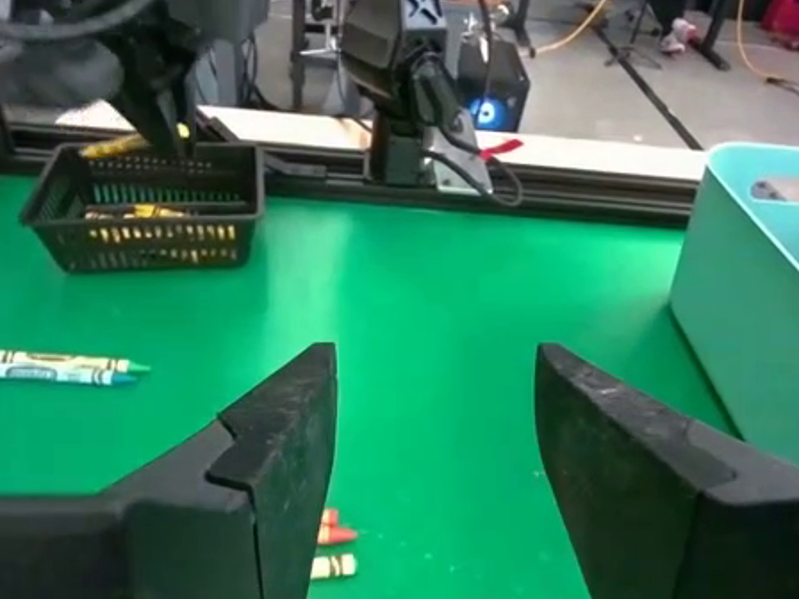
Operator: Using the usual image convention with the origin at the top-left corner, which has a smaller row index: the yellow-green crayon located at (x=116, y=364) or the yellow crayon located at (x=330, y=566)?
Robot: the yellow-green crayon
Operator: To grab the yellow-green crayon located at (x=116, y=364) from the side while staying clear of the yellow crayon located at (x=330, y=566), approach from its right or left side, camera's view?
Robot: left
Operator: Suppose the wrist-camera picture is spun 180 degrees. Of the yellow-green crayon located at (x=116, y=364) or the yellow crayon located at (x=330, y=566), which ends up closer to the image's top?
Robot: the yellow crayon
